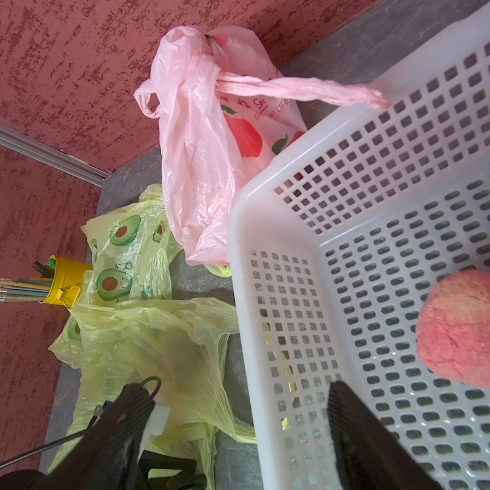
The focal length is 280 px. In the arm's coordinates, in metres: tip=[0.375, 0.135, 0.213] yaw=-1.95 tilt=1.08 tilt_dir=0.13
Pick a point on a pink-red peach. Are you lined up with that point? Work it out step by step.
Pink-red peach: pixel (485, 345)
Spot straight below the gripper: (394, 386)
Error right in the image ≈ 0.065 m
Error up in the image ≈ 0.023 m
Image right, in the arm's axes = (cos(yaw), sin(yaw)) = (cos(-1.95), sin(-1.95)) = (-0.370, -0.929)
Image up, in the arm's axes = (-sin(yaw), cos(yaw)) = (0.929, -0.370)
Move = error right × image right + error up × image up = 0.065 × (-0.370, -0.929) + 0.023 × (0.929, -0.370) = (-0.003, -0.069) m
New position = tip + move = (0.375, 0.135) + (-0.003, -0.069) = (0.372, 0.066) m
Length of the move = √((-0.003)² + (-0.069)²) = 0.069 m
Lined up (within 0.02 m)? 0.069 ≥ 0.02, so no
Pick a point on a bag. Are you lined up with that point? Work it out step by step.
Bag: pixel (229, 116)
Spot straight below the gripper: (394, 386)
Error right in the image ≈ -0.051 m
Error up in the image ≈ 0.197 m
Image right, in the arm's axes = (cos(yaw), sin(yaw)) = (cos(-1.95), sin(-1.95)) = (-0.370, -0.929)
Image up, in the arm's axes = (-sin(yaw), cos(yaw)) = (0.929, -0.370)
Move = error right × image right + error up × image up = -0.051 × (-0.370, -0.929) + 0.197 × (0.929, -0.370) = (0.202, -0.026) m
New position = tip + move = (0.375, 0.135) + (0.202, -0.026) = (0.577, 0.109) m
Length of the move = √(0.202² + (-0.026)²) = 0.204 m
Lined up (within 0.02 m)? 0.204 ≥ 0.02, so no
